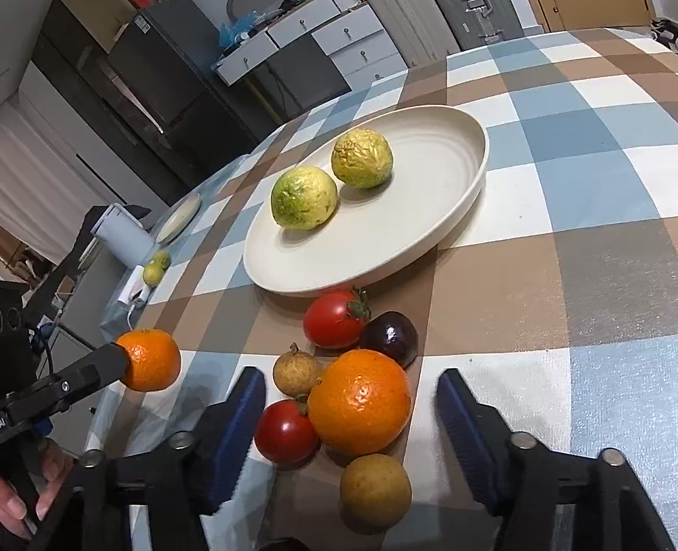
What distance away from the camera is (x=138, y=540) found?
15.3 cm

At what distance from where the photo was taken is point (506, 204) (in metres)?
0.170

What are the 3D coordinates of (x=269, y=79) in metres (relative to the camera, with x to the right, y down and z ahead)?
(-0.491, -1.380, 1.997)

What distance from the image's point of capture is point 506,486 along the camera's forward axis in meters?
0.058

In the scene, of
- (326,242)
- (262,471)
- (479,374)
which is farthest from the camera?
(326,242)

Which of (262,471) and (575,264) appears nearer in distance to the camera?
(575,264)

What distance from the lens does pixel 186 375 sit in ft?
0.792

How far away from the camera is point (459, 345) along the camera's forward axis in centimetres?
13.6

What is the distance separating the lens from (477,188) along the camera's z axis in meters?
0.157

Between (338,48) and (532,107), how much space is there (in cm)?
163.1

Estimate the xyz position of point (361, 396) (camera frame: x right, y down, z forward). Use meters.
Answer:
(0.008, 0.041, 0.106)

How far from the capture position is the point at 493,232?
0.535 ft

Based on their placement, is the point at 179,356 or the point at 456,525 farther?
the point at 179,356

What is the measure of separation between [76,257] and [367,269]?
1.994m

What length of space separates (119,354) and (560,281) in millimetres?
214

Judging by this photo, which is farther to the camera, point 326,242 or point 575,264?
point 326,242

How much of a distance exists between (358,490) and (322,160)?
276 millimetres

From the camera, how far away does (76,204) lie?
257.6 cm

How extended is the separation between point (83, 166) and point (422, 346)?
3.694 m

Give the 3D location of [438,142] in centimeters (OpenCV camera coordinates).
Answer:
(7.7, -10.5, 23.6)

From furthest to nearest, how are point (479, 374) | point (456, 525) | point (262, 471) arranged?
point (262, 471) > point (479, 374) > point (456, 525)

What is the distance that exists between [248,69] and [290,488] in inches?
79.15

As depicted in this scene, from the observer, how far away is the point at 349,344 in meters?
0.160
